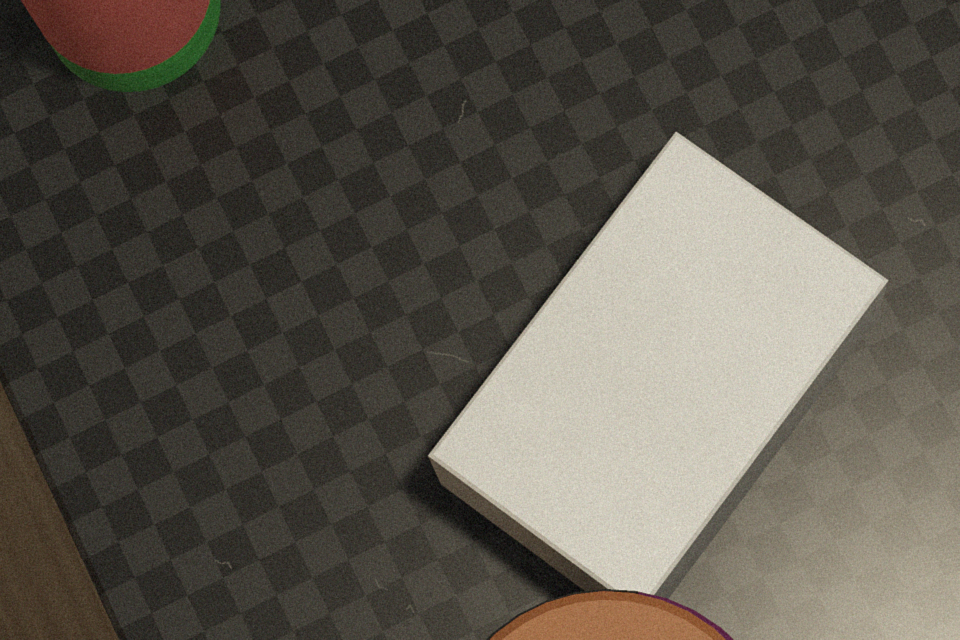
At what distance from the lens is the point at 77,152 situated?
725 mm

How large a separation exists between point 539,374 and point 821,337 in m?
0.06

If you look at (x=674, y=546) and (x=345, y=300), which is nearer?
(x=674, y=546)

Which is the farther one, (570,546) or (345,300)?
(345,300)

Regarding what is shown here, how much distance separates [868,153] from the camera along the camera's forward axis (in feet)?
2.34

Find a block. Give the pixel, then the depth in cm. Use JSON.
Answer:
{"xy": [659, 377], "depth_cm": 66.3}

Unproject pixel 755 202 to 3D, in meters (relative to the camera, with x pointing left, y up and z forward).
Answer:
(-0.062, 0.027, 0.671)

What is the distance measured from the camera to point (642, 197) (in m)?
0.67

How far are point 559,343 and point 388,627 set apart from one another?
0.269 ft

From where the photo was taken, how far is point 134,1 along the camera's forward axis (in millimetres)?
672

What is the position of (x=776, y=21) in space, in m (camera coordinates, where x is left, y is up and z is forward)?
(-0.072, 0.072, 0.721)

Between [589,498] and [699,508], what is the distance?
24mm

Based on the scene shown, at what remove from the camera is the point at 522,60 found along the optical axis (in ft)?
2.37

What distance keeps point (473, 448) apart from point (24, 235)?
0.438 ft

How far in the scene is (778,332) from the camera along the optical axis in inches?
26.14

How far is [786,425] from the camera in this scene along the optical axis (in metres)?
0.67

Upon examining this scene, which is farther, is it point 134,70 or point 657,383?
point 134,70

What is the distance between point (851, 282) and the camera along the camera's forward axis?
2.183 feet
